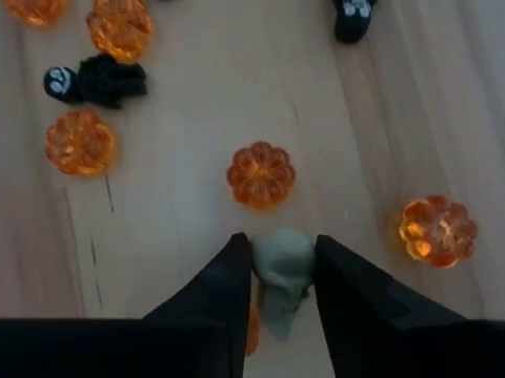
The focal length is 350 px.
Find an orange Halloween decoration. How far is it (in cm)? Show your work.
Position in the image: (438, 230)
Edges: (402, 222), (474, 239)
Apparent size = √((474 − 402)² + (239 − 222)²) = 74 px
Physical size ≈ 2.3 cm
Depth = focal length × physical size ÷ apparent size = 350 × 2.3 ÷ 74 = 10.9 cm
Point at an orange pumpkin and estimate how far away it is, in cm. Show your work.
Position in the image: (80, 138)
Edges: (47, 143), (114, 143)
Apparent size = 114 − 47 = 67 px
Physical size ≈ 2.4 cm
Depth = focal length × physical size ÷ apparent size = 350 × 2.4 ÷ 67 = 12.5 cm
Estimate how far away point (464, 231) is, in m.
0.113
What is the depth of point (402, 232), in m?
0.116
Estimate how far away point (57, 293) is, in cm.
12.6
